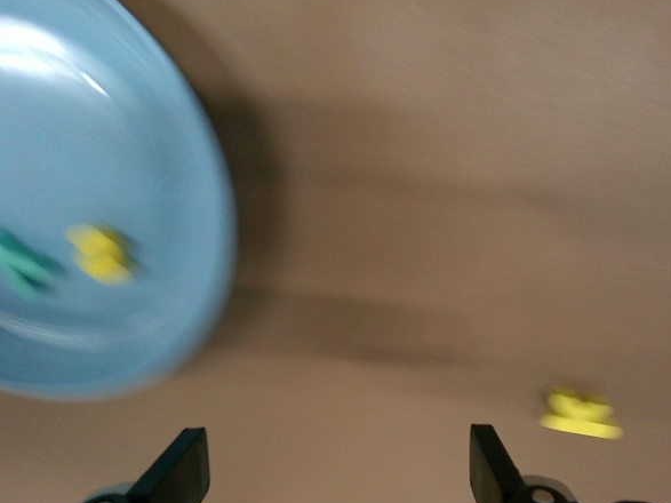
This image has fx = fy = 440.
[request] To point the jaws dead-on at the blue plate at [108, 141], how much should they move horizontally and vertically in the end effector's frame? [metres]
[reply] 0.102 metres to the left and 0.113 metres up
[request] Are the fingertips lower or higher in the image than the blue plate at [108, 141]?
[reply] lower
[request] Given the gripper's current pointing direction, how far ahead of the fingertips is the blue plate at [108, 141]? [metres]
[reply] roughly 0.034 metres
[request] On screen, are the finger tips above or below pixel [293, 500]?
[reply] above
